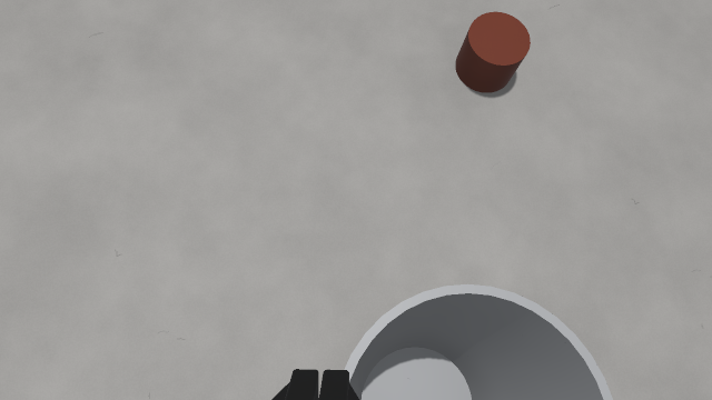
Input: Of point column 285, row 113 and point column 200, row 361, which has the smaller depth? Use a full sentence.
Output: In this photo, of point column 285, row 113 and point column 200, row 361, the one closer to the camera is point column 200, row 361.
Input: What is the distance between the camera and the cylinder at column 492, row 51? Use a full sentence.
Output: The distance between the lens and the cylinder at column 492, row 51 is 11.4 in.
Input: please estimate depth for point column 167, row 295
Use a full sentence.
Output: The range from the camera to point column 167, row 295 is 10.5 in.
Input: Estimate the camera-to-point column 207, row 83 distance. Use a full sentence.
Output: The camera sees point column 207, row 83 at a depth of 12.1 in.
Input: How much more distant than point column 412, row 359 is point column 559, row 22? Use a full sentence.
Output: Compared with point column 412, row 359, point column 559, row 22 is farther from the lens by 3.0 in.
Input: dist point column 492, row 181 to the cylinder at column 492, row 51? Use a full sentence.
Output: distance from point column 492, row 181 to the cylinder at column 492, row 51 is roughly 2.9 in
